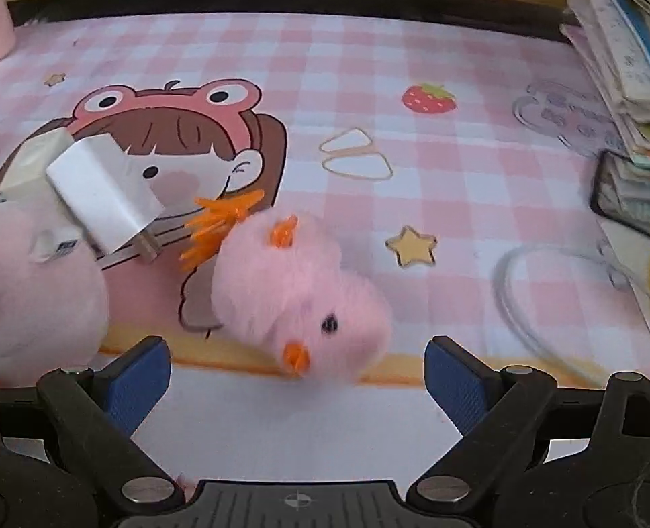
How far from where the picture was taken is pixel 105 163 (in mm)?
203

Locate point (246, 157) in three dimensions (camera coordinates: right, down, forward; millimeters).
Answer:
(-46, -62, 288)

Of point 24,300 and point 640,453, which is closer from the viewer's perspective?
point 640,453

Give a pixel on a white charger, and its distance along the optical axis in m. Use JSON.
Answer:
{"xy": [105, 195], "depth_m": 0.202}

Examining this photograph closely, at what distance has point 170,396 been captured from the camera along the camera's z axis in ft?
0.64

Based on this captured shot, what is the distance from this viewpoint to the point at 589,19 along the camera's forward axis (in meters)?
0.34

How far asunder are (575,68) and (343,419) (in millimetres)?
364

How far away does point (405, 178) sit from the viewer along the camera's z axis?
27.8 cm

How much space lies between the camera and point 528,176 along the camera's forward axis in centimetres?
28.1

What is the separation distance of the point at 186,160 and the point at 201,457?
0.587ft

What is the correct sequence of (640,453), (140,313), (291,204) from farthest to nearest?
1. (291,204)
2. (140,313)
3. (640,453)

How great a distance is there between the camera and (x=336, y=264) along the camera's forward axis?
0.603ft

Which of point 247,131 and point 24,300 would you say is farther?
point 247,131

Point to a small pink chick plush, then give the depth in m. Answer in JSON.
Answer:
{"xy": [306, 296], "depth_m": 0.175}

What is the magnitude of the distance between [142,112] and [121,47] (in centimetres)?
12.4

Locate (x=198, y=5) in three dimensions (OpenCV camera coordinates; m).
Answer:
(-0.129, -0.268, 0.458)

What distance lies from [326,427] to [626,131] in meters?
0.28

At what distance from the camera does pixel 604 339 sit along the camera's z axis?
0.688 ft

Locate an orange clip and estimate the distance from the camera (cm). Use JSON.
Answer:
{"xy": [222, 225], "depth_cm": 20.5}

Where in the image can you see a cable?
(509,301)

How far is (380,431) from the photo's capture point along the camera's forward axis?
7.35 inches
